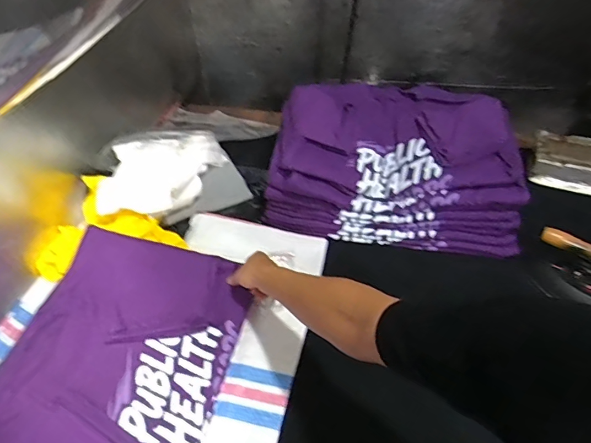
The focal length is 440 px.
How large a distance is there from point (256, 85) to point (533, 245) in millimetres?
1053

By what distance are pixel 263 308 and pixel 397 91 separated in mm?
628

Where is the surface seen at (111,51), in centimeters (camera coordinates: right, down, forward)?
(-45.9, -42.5, 109.1)

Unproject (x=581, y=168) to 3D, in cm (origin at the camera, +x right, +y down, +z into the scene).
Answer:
(71.0, -13.2, 108.5)

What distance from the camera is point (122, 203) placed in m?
0.878

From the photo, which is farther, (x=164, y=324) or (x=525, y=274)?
(x=525, y=274)

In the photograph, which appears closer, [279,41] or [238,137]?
[238,137]

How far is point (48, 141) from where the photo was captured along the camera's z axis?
911mm

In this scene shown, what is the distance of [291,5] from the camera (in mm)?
1343

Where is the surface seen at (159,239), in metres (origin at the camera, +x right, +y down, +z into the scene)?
(-0.277, 0.038, 0.887)

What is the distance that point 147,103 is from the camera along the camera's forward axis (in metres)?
1.224

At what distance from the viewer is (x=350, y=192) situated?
3.074 ft

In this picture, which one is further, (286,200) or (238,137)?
(238,137)

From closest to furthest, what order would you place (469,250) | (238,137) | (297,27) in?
(469,250), (238,137), (297,27)

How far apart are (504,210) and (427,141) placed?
0.219 metres

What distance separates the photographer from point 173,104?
53.03 inches

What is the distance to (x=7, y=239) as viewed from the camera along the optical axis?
797 millimetres

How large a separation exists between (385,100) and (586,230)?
60.4 centimetres

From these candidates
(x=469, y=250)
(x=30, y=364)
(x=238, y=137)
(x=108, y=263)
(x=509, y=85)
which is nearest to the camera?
(x=30, y=364)

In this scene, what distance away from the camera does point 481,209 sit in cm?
90.7

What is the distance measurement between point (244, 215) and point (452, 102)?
569 mm

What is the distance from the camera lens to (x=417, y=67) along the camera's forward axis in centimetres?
153.8

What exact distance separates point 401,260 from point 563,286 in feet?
1.082
